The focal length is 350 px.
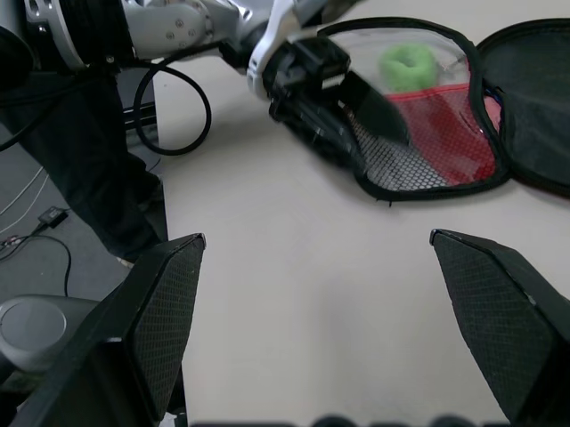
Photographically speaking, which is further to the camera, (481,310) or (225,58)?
(225,58)

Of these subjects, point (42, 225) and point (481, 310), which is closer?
point (481, 310)

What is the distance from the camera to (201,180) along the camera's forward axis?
0.291 meters

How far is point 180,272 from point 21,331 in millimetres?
361

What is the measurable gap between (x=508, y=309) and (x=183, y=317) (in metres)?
0.070

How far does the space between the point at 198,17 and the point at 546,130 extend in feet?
0.926

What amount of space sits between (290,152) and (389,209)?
0.098m

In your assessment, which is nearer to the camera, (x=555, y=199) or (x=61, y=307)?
(x=555, y=199)

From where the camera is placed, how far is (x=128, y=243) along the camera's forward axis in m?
1.019

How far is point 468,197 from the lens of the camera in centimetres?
24.4

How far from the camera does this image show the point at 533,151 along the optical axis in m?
0.248

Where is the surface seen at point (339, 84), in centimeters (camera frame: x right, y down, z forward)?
(4.5, -9.9, 26.7)

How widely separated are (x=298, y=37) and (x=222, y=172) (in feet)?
0.393

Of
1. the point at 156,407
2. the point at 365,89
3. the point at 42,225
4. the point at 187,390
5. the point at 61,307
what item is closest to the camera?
the point at 156,407

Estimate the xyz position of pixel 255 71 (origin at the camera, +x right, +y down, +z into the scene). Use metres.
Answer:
(-0.019, -0.106, 0.261)

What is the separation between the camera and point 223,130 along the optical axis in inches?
12.82

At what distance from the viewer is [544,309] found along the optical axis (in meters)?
0.061

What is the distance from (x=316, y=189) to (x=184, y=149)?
4.99 inches

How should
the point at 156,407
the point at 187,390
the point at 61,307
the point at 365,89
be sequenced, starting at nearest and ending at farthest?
the point at 156,407 < the point at 187,390 < the point at 365,89 < the point at 61,307

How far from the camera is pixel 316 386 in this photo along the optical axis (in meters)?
0.179

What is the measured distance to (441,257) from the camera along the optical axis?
0.100 m

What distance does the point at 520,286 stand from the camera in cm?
6.6

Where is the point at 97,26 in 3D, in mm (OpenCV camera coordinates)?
(-131, -134, 246)
